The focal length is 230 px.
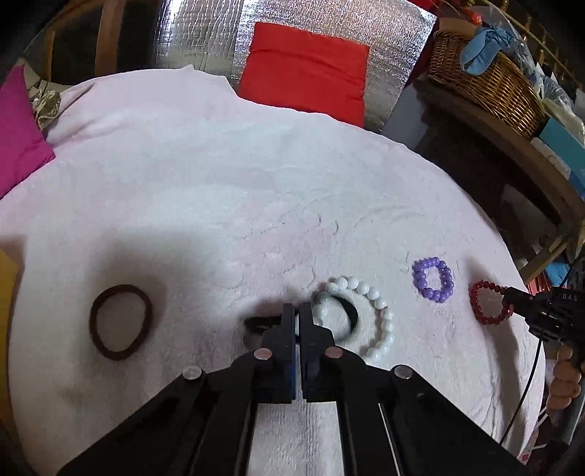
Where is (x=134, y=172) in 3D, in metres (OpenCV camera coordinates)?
(-0.170, -0.085, 0.186)

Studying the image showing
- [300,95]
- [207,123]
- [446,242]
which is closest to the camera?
[446,242]

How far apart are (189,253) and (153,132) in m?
0.257

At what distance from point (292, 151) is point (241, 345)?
0.817 ft

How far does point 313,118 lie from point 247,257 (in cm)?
38.0

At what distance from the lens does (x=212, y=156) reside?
0.230 metres

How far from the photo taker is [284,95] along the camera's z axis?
1.661 feet

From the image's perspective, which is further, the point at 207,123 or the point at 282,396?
the point at 207,123

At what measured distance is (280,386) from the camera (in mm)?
68

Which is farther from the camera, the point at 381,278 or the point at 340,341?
the point at 381,278

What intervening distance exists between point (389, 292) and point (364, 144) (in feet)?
1.130

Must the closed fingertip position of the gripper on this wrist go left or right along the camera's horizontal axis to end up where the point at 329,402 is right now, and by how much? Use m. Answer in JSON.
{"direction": "right", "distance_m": 0.022}

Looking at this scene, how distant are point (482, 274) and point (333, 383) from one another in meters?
0.306

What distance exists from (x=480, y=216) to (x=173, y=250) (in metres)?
0.602

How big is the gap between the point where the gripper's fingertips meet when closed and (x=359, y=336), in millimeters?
50

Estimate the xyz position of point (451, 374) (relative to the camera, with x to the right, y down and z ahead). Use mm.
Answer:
(131, 101, 129)

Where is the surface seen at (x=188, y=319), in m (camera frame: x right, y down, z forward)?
(-0.063, 0.041, 0.121)

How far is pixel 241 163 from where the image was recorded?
0.751 feet

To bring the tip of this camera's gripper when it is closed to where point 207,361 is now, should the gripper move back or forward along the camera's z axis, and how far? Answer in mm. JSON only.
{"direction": "back", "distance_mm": 22}

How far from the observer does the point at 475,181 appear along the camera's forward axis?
636 millimetres

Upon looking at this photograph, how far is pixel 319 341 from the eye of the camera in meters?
0.089

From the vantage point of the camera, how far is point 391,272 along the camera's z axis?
0.590 ft

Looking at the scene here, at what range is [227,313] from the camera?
129mm

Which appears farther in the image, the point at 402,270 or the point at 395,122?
the point at 395,122

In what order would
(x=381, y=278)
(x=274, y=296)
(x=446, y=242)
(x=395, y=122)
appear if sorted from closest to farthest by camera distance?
(x=274, y=296) → (x=381, y=278) → (x=446, y=242) → (x=395, y=122)

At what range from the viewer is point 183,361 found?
105mm

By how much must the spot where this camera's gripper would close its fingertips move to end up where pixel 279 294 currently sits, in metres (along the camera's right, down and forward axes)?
(-0.008, -0.007, 0.014)
